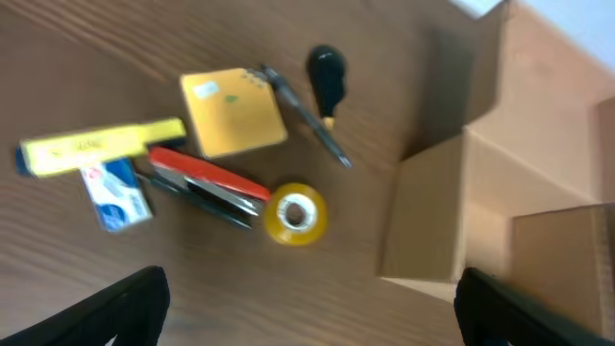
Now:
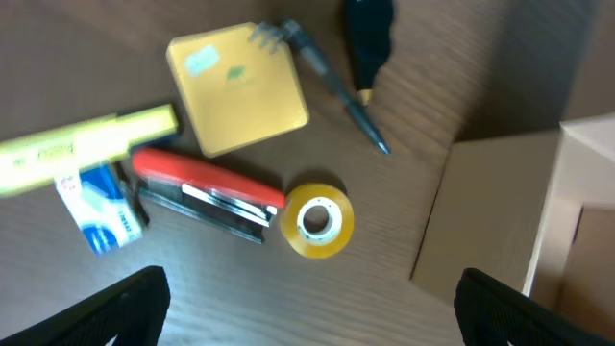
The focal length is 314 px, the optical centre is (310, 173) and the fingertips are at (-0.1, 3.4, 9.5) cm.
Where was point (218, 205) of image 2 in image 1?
[217, 194]
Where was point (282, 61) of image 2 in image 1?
[266, 94]
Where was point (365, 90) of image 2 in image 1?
[328, 118]
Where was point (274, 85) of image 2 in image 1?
[259, 110]
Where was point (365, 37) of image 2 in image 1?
[326, 82]
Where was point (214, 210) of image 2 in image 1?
[213, 199]
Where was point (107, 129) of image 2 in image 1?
[129, 130]
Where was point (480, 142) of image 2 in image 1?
[417, 155]
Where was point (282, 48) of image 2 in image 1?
[265, 86]
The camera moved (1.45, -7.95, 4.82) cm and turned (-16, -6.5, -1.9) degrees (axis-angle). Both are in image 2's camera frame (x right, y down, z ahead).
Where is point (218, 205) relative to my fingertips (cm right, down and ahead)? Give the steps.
Same point in image 1: (217, 194)
Lens distortion: small
With the camera's turn undone = (217, 194) rotated by (16, 6.5, 1.9) degrees = (254, 103)
Disparity in y = 103 - 205 = -102 px
Pixels from centre = 103 - 173 = -70 px
Depth = (focal length × move down - pixels from centre × move ahead) / disparity = (314 × (-7.95) - (-70) × 4.82) / (-102) = (-2496.3 - (-337.4)) / (-102) = -2158.9 / (-102) = 21.2 cm
Right of the camera = (x - centre x) × depth / focal length = (218 - 310) × 21.2 / 314 = -6.2 cm
Down from the camera = (y - centre y) × depth / focal length = (205 - 173) × 21.2 / 314 = 2.2 cm
From the fingertips = (right, down, depth) - fingertips = (-6.2, 2.2, 21.2) - (-0.1, 3.4, 9.5) = (-6.1, -1.2, 11.7) cm
Would closing now pinch that exact spot? no
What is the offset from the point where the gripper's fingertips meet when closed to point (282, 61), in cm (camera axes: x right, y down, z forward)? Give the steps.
Same point in image 1: (266, 94)
Lens distortion: small
With the camera's turn undone = (266, 94) rotated by (16, 6.5, 1.9) degrees = (304, -9)
Disparity in y = -9 - 61 = -70 px
Pixels from centre = -9 - 173 = -182 px
Depth = (focal length × move down - pixels from centre × move ahead) / disparity = (314 × (-7.95) - (-182) × 4.82) / (-70) = (-2496.3 - (-877.24)) / (-70) = -1619.06 / (-70) = 23.1 cm
Right of the camera = (x - centre x) × depth / focal length = (282 - 310) × 23.1 / 314 = -2.1 cm
Down from the camera = (y - centre y) × depth / focal length = (61 - 173) × 23.1 / 314 = -8.2 cm
From the fingertips = (right, down, depth) - fingertips = (-2.1, -8.2, 23.1) - (-0.1, 3.4, 9.5) = (-2.0, -11.6, 13.6) cm
Would closing now pinch that exact spot? no
